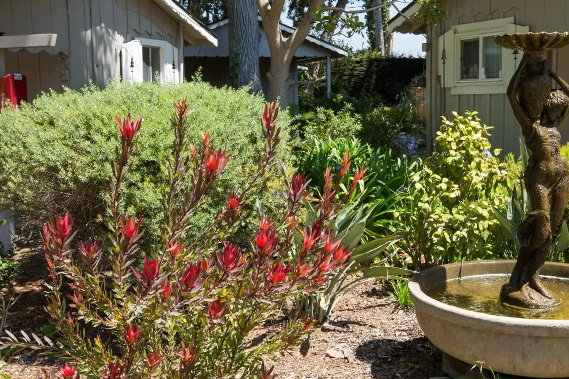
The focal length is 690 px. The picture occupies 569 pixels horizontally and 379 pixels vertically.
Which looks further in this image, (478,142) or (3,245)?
(3,245)

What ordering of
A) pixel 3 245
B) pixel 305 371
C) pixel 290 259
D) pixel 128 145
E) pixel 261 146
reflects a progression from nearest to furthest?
pixel 128 145
pixel 290 259
pixel 305 371
pixel 261 146
pixel 3 245

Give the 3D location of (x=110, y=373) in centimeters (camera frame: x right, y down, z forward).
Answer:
(-53, 56, 217)

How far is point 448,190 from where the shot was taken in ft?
16.7

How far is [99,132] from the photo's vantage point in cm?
463

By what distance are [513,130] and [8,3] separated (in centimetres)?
603

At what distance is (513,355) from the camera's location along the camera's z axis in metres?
3.43

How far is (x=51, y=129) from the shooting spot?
15.7 feet

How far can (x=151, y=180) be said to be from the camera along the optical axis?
4.44 meters

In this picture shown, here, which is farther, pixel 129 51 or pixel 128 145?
pixel 129 51

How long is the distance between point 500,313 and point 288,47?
16.5 feet

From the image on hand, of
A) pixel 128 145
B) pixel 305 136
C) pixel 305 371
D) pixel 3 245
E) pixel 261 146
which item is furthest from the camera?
pixel 305 136

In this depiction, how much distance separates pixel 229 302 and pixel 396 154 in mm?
7054

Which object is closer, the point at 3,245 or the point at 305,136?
the point at 3,245

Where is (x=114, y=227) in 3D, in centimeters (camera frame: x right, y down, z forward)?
(-61, 14, 254)

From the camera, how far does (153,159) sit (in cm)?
439

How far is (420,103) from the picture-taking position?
68.2 ft

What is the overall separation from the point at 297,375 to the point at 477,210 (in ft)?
5.81

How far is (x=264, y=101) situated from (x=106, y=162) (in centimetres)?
163

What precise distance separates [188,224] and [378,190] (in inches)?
130

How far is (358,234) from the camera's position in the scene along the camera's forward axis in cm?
502

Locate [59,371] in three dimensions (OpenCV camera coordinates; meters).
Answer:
(-1.38, 1.12, 4.37)

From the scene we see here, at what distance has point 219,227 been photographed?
2.82 meters
